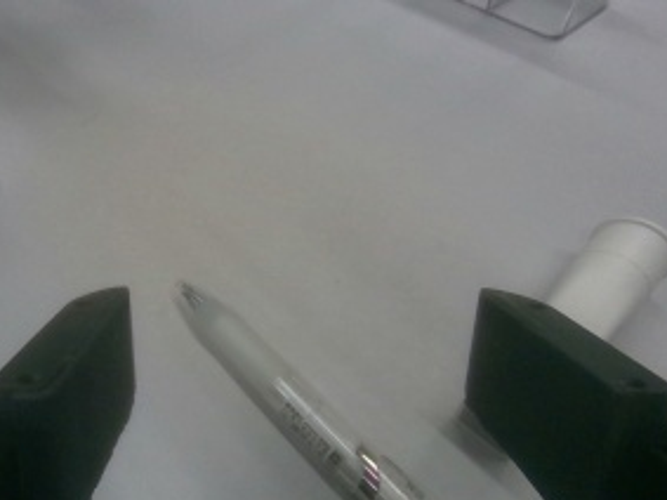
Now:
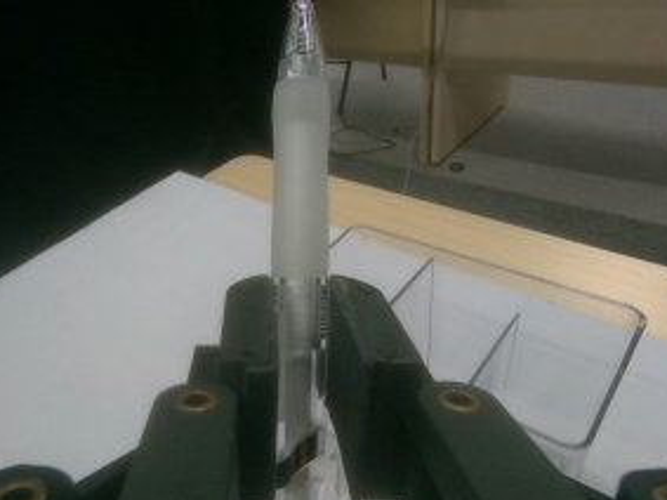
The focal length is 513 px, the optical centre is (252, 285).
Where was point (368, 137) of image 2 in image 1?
out of view
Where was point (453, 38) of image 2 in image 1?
out of view
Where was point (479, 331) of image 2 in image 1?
out of view
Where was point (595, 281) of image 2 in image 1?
out of view
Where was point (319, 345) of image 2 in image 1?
moved
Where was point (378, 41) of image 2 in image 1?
out of view
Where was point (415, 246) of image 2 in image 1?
out of view
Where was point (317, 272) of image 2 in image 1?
moved
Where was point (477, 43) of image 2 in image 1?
out of view
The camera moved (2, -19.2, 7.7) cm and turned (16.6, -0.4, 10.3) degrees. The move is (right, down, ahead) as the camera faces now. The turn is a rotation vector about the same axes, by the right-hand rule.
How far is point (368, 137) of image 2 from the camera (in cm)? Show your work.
Same point in image 1: out of view, so can't triangulate
Estimated depth ≈ 199.5 cm
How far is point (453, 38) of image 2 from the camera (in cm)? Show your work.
Same point in image 1: out of view, so can't triangulate
Estimated depth ≈ 152.1 cm
